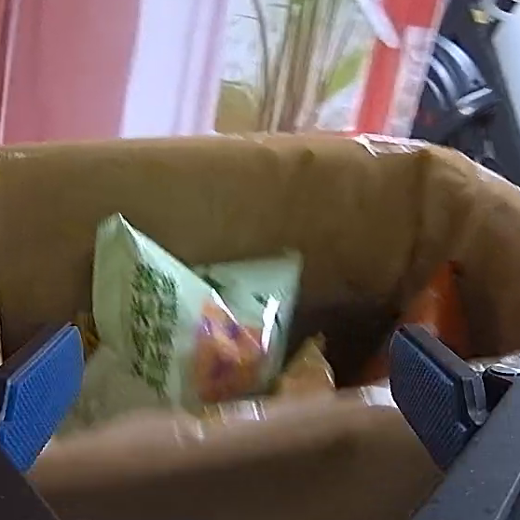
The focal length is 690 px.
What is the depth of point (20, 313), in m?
0.348
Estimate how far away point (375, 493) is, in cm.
20.0
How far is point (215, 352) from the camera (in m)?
0.296
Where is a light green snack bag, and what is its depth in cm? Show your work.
Position in the image: (159, 316)
Edges: (128, 361), (203, 279)
Apparent size = √((203 − 128)² + (361 − 279)²) = 111 px
Actual size ≈ 5.0 cm
Depth = focal length × actual size ÷ apparent size = 690 × 5.0 ÷ 111 = 31.1 cm
